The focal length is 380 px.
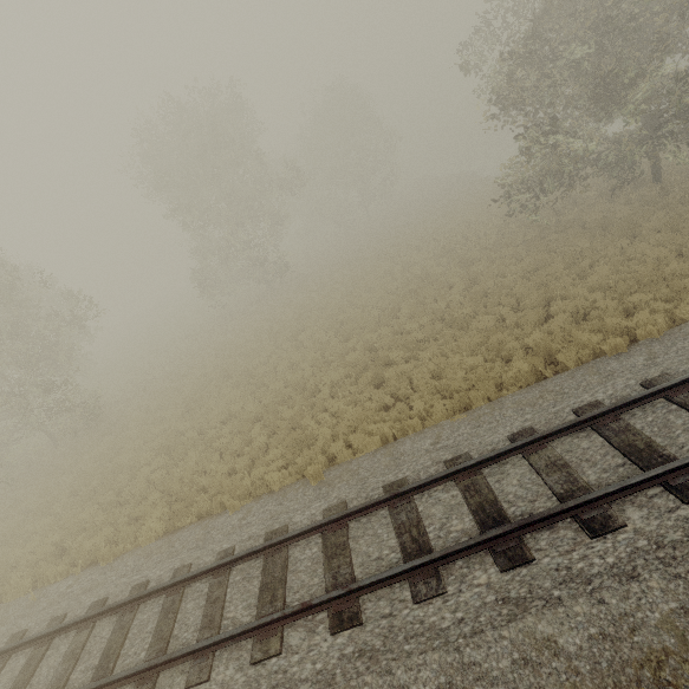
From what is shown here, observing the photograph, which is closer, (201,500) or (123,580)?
(123,580)

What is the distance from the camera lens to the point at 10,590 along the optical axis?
10.2 meters

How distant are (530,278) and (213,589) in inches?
578

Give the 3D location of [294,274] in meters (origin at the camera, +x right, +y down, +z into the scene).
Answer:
(-4.48, -6.22, 34.05)

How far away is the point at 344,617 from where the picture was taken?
585cm

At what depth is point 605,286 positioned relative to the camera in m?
12.3

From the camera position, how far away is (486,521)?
6.31 meters

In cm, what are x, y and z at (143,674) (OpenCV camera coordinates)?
(-346, 568, 633)

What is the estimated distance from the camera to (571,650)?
15.2 ft

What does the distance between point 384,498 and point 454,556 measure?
174 centimetres

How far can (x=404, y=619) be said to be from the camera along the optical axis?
5.53m

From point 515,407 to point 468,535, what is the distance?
11.5 ft

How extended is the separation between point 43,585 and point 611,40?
24.7 m

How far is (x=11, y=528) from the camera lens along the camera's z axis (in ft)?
45.1

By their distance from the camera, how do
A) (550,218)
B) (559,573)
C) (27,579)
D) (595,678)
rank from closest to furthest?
(595,678) → (559,573) → (27,579) → (550,218)

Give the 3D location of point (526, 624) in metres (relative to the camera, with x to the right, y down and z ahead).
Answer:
(2.45, 3.77, 5.03)

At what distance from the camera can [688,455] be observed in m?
6.00

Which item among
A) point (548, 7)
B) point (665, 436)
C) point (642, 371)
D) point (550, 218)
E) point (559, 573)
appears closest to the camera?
point (559, 573)

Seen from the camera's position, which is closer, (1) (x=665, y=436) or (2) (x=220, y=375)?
(1) (x=665, y=436)

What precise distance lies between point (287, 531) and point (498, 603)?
4.31 m

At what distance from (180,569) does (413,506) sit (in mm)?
5370

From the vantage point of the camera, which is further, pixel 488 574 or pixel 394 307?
pixel 394 307
